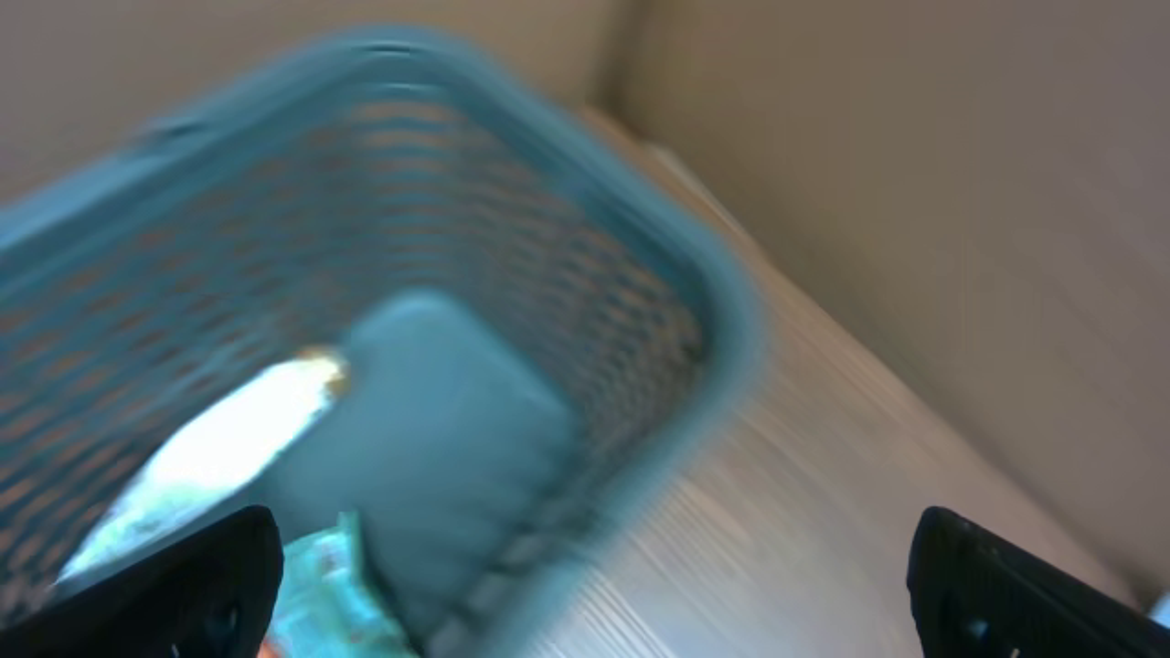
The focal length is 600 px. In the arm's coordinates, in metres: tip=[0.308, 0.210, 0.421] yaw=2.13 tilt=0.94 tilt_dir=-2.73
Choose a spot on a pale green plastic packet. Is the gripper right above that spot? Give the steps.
Pale green plastic packet: pixel (335, 622)
Where the gripper would land: (476, 609)
Error right in the picture ≈ -0.095 m
Error up in the picture ≈ -0.011 m
Picture right, in the arm's axes = (cos(yaw), sin(yaw)) = (cos(2.13), sin(2.13)) = (-0.531, 0.848)
Picture up, in the arm's axes = (-sin(yaw), cos(yaw)) = (-0.848, -0.531)
Move = error right · picture right + error up · picture up = -0.095 · (-0.531, 0.848) + (-0.011) · (-0.848, -0.531) = (0.060, -0.075) m
Target = tip + move = (0.308, 0.210) + (0.060, -0.075) = (0.368, 0.135) m
Distance to move = √(0.060² + (-0.075)²) = 0.096 m
Lined up (within 0.02 m)? 0.096 ≥ 0.02, so no
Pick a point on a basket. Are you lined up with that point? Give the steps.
Basket: pixel (372, 209)
Where the gripper would land: (476, 609)
Error right in the picture ≈ -0.104 m
Error up in the picture ≈ 0.258 m
Picture right, in the arm's axes = (cos(yaw), sin(yaw)) = (cos(2.13), sin(2.13)) = (-0.531, 0.848)
Picture up, in the arm's axes = (-sin(yaw), cos(yaw)) = (-0.848, -0.531)
Move = error right · picture right + error up · picture up = -0.104 · (-0.531, 0.848) + 0.258 · (-0.848, -0.531) = (-0.164, -0.225) m
Target = tip + move = (0.308, 0.210) + (-0.164, -0.225) = (0.144, -0.015) m
Distance to move = √((-0.164)² + (-0.225)²) = 0.278 m
Lined up (within 0.02 m)? 0.278 ≥ 0.02, so no
